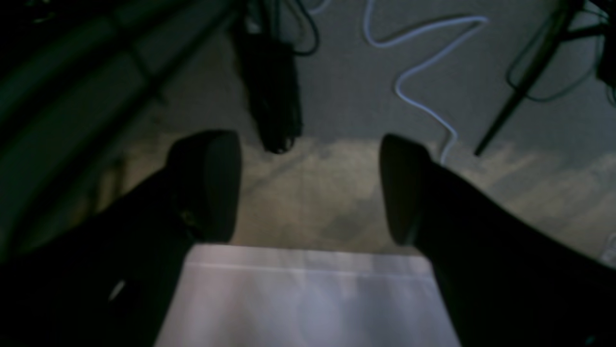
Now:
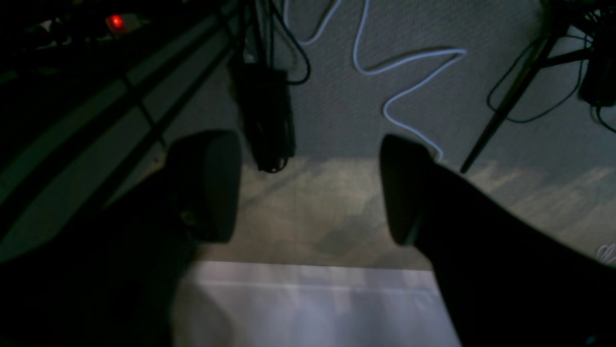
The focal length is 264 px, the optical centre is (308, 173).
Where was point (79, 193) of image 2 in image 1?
[60, 139]
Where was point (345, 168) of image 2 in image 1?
[354, 150]
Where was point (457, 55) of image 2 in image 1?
[477, 23]
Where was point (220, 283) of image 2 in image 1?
[226, 267]
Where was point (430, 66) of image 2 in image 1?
[447, 38]
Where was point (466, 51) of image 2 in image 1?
[487, 19]
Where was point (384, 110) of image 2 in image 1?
[396, 87]
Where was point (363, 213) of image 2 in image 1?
[371, 197]
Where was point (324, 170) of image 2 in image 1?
[332, 152]
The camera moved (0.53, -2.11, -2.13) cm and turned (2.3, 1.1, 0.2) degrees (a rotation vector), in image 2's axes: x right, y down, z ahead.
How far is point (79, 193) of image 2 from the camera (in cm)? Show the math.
Same point in image 1: (60, 139)
Lens distortion: small
Without the rotation = (60, 139) rotated by (-2.3, -1.1, -0.2) degrees = (51, 150)
Shift in y = 150 - 193 = -43 px
Pixels from centre = 150 - 173 = -23 px
Depth = (focal length * move down - pixels from centre * move ahead) / shift = (264 * (-2.11) - (-23) * (-2.13)) / (-43) = (-557.04 - 48.99) / (-43) = -606.03 / (-43) = 14.1 cm
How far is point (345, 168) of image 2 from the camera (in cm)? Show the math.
Same point in image 1: (354, 150)
Lens distortion: small
Without the rotation = (354, 150) rotated by (-2.3, -1.1, -0.2) degrees = (349, 161)
Shift in y = 161 - 168 = -7 px, too small to triangulate
Depth ~ 77.0 cm
